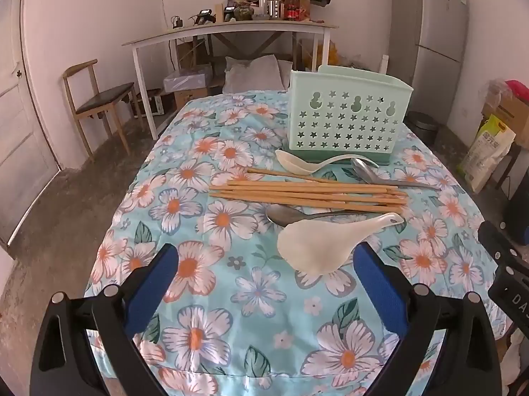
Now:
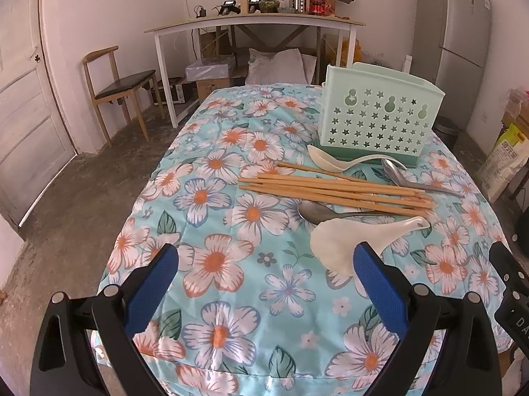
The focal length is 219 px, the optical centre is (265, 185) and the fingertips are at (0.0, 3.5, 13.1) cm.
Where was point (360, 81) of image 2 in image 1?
[324, 84]
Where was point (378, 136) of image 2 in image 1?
[347, 136]
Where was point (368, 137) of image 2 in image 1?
[337, 138]
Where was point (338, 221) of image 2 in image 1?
[306, 222]
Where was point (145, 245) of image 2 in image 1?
[123, 254]
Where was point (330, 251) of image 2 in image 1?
[298, 252]
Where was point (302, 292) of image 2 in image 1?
[273, 293]
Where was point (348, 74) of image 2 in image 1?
[312, 77]
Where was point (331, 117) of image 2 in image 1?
[297, 121]
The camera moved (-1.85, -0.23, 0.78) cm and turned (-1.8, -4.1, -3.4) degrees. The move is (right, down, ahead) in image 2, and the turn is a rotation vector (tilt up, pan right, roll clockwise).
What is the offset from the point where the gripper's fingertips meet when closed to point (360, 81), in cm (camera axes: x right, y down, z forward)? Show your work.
Same point in image 1: (324, 84)
Lens distortion: too large to triangulate
Depth ~ 23.4 cm
Right of the camera ~ 11.9 cm
Down from the camera ~ -13.1 cm
Offset = (right, down, depth) - fingertips = (11.9, -13.1, 23.4) - (0.0, 3.5, 13.1) = (11.9, -16.6, 10.3) cm
Would the fingertips close on that exact spot? no
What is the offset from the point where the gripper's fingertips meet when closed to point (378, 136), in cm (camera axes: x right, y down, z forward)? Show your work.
Same point in image 1: (347, 136)
Lens distortion: too large to triangulate
Depth ~ 29.0 cm
Right of the camera ~ 16.8 cm
Down from the camera ~ -7.4 cm
Offset = (right, down, depth) - fingertips = (16.8, -7.4, 29.0) - (0.0, 3.5, 13.1) = (16.8, -10.9, 15.9) cm
Would the fingertips close on that exact spot? no
